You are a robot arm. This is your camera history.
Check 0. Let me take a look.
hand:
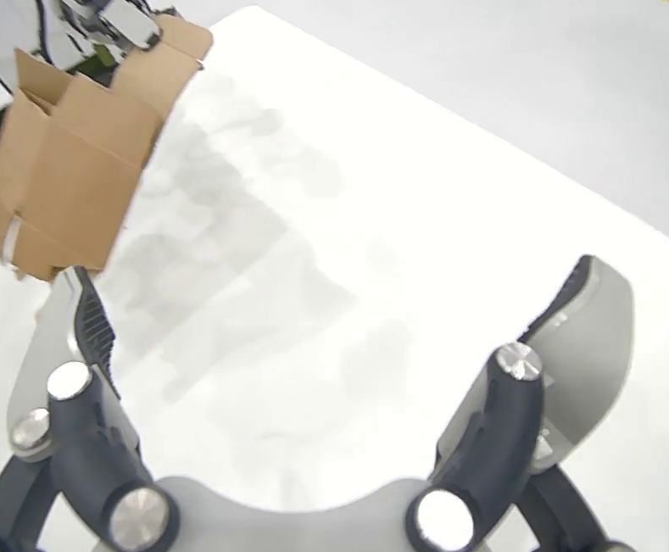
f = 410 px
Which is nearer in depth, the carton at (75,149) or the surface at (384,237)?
The carton at (75,149).

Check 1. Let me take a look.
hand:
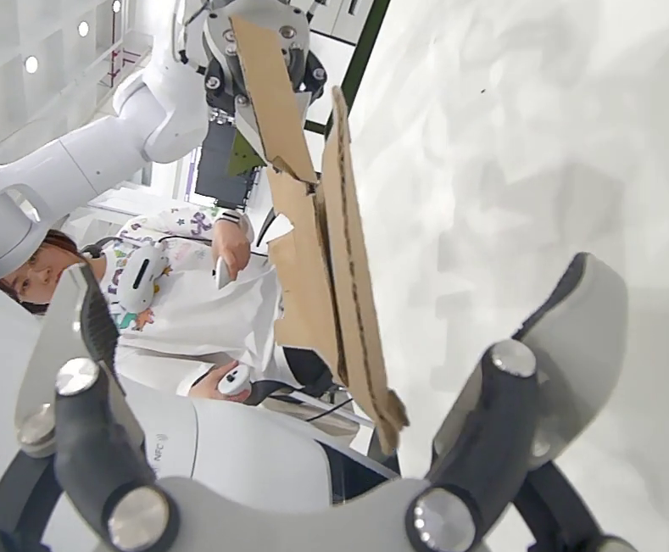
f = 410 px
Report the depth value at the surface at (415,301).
381mm.

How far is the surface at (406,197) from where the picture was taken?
425mm.

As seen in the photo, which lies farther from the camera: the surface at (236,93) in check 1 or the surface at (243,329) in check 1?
The surface at (243,329) in check 1.

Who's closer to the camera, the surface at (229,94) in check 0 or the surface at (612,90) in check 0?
The surface at (229,94) in check 0.

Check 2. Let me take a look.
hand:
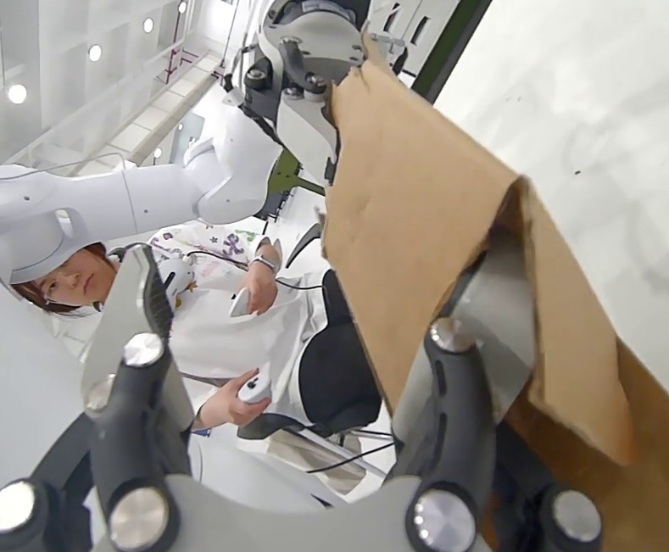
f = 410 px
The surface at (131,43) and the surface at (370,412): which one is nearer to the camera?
The surface at (370,412).

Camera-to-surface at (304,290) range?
978mm.

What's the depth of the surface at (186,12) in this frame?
5607mm.

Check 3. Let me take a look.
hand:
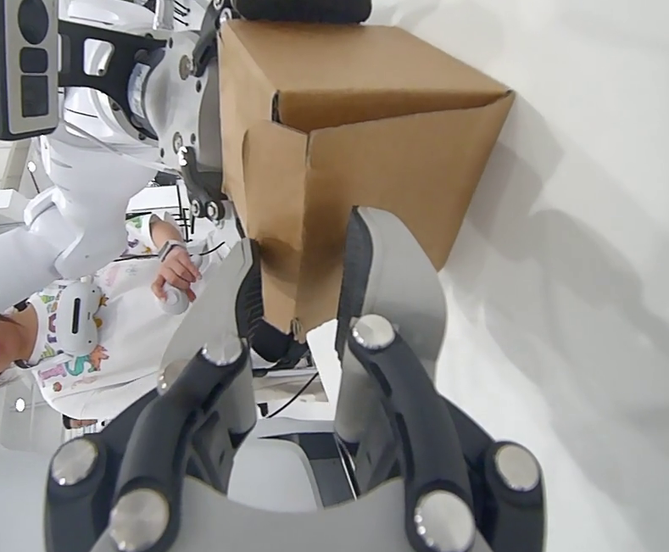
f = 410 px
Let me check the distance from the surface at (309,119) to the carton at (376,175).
25mm.

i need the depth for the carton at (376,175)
118mm.

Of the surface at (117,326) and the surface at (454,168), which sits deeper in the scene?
The surface at (117,326).

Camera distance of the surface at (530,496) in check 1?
83mm.

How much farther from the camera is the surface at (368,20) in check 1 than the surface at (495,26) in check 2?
603mm.

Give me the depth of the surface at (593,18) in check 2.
292mm.

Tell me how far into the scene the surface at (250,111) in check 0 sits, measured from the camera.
476mm.

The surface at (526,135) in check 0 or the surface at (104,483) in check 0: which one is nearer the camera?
The surface at (104,483) in check 0.

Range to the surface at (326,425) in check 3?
691mm.

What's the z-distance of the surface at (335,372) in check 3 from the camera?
360mm.

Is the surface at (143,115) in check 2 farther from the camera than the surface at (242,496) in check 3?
Yes.

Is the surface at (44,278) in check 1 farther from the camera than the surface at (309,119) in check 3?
Yes.

